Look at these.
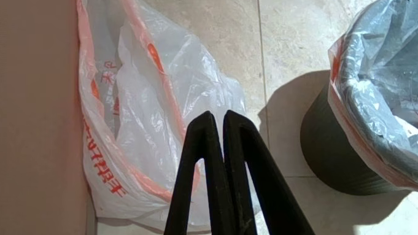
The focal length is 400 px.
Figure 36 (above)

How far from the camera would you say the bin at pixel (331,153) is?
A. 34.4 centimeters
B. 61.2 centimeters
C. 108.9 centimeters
B

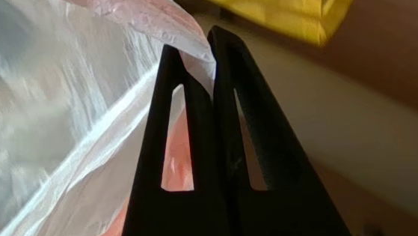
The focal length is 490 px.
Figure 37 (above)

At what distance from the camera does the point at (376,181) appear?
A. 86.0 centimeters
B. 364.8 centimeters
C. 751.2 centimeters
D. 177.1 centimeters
A

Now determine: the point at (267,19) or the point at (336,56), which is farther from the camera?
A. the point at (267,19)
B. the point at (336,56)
B

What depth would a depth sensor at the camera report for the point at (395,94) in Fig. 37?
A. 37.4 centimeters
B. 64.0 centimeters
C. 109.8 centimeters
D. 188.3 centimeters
C

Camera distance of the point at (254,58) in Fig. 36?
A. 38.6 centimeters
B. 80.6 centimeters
B

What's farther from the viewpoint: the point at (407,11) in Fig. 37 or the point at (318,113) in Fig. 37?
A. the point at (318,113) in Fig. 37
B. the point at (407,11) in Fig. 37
B

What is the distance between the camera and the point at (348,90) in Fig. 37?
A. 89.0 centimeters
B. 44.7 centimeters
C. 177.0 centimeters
A

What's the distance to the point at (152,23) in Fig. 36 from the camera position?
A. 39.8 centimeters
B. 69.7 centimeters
B

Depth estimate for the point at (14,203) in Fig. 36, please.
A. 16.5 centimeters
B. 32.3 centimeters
B

